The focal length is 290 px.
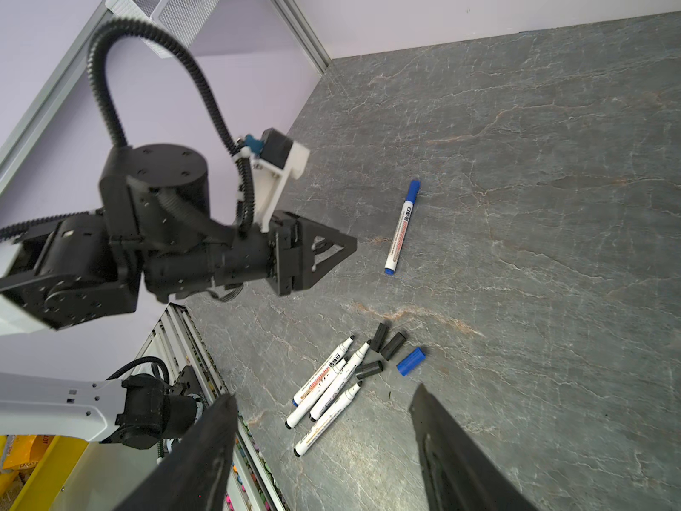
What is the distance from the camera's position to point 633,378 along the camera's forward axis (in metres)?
0.252

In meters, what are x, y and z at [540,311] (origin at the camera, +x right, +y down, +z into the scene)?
(0.199, 0.052, 0.301)

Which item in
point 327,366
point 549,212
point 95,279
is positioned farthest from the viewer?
point 327,366

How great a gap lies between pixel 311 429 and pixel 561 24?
61.5 centimetres

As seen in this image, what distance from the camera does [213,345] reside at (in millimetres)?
571

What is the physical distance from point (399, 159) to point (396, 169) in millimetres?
18

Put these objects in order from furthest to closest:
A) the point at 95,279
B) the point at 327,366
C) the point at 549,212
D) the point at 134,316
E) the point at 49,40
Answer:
the point at 134,316, the point at 49,40, the point at 327,366, the point at 549,212, the point at 95,279

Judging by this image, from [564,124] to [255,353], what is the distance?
21.10 inches

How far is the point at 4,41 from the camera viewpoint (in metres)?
0.406

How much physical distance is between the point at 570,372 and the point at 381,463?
20.7cm

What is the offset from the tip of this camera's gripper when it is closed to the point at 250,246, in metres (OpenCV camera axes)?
(-0.080, -0.055, 0.173)

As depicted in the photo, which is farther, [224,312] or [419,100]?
[224,312]

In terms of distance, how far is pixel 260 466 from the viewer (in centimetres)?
41.6

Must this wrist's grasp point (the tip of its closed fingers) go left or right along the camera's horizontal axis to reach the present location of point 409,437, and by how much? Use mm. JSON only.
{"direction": "right", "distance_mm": 81}

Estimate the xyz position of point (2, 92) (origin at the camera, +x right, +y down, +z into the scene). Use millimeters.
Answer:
(-543, -244, 420)

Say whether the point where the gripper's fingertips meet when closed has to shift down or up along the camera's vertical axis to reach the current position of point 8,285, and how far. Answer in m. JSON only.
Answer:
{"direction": "up", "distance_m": 0.028}

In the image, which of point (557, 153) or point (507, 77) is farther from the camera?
point (507, 77)

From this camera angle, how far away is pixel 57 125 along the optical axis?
1.552ft

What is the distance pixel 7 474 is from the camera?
0.645 m

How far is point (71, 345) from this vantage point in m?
0.613

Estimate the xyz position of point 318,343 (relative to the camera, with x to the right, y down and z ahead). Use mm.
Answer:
(-35, 123, 433)

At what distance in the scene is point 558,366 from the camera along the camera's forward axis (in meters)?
0.279

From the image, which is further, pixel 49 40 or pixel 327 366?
pixel 49 40

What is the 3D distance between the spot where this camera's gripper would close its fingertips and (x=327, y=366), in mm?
317

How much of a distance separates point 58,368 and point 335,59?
947 mm

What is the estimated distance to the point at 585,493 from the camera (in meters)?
0.244

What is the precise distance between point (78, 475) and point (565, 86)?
3.848 ft
